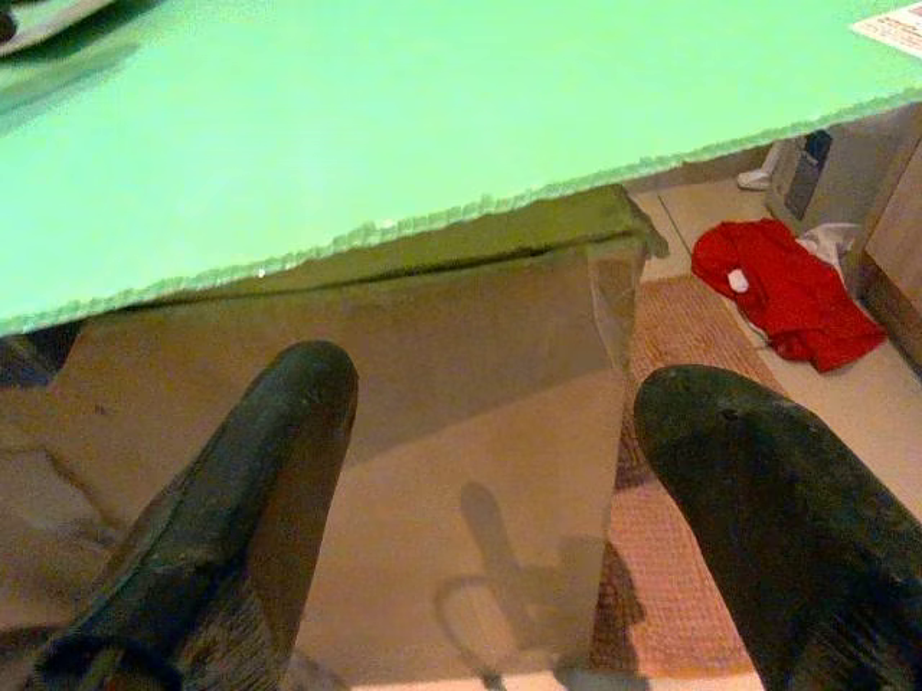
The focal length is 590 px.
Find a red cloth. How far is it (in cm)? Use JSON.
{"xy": [795, 301], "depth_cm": 78.6}
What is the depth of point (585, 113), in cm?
12.7
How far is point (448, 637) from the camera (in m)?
0.434
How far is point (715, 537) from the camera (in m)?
0.084
